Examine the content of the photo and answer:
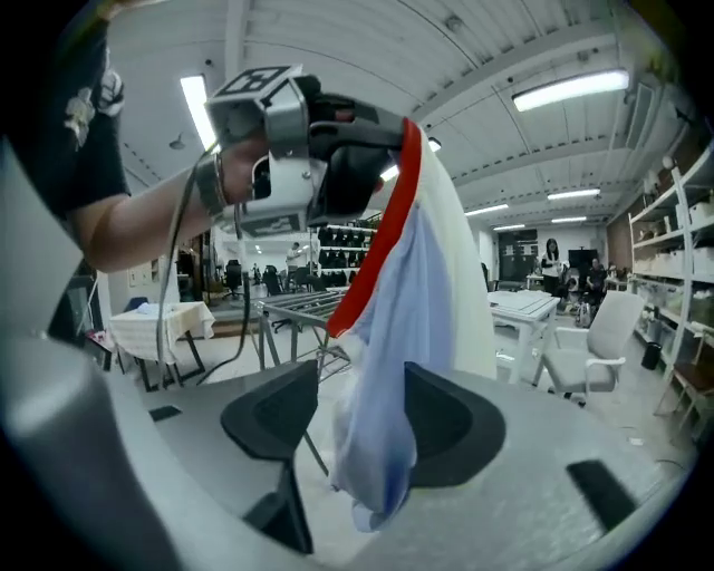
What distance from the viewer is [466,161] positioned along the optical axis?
2.35 meters

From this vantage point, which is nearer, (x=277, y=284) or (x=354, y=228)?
(x=277, y=284)

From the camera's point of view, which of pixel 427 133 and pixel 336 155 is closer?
pixel 336 155

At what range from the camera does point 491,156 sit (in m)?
2.06

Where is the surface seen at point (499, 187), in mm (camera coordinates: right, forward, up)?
(3366, 3043, 2203)

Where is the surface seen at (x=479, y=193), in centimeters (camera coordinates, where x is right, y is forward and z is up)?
(309.5, 351.8, 222.0)

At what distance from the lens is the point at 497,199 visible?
12.053ft

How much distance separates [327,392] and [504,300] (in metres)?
1.61

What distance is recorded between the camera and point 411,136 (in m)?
0.12

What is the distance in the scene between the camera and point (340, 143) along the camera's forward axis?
0.11 metres

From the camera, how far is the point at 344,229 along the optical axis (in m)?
3.30

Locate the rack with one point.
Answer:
(297, 307)

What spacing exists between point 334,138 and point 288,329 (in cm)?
315.6

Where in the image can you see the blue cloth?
(401, 335)

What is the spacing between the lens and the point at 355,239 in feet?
11.39

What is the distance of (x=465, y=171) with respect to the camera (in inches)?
105.83

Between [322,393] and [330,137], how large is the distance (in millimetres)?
1646

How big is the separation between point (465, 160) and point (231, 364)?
4706mm

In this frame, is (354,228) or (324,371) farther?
(354,228)
